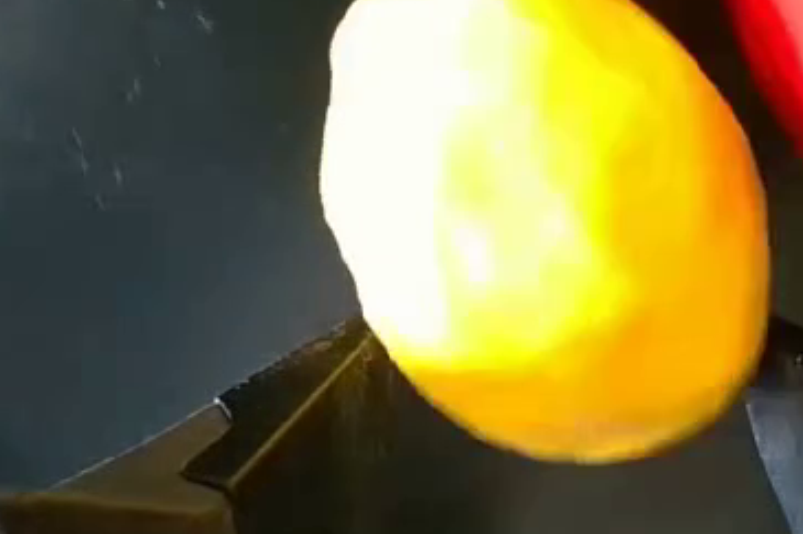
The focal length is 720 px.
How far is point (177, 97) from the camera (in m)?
0.115
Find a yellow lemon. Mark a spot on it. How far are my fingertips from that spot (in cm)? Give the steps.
Where the fingertips would meet: at (574, 350), depth ~ 11.0 cm
Yellow lemon: at (540, 185), depth ~ 7.4 cm
Ahead = object depth - fingertip depth = 7.4 - 11.0 = -3.6 cm
Right of the fingertips ~ -0.7 cm
Down from the fingertips ~ -2.3 cm
Straight-line distance = sqrt(ahead**2 + right**2 + down**2) = sqrt((-3.6)**2 + (-0.7)**2 + (-2.3)**2) = 4.3 cm
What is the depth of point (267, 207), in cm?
12.3
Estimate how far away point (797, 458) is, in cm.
8.8
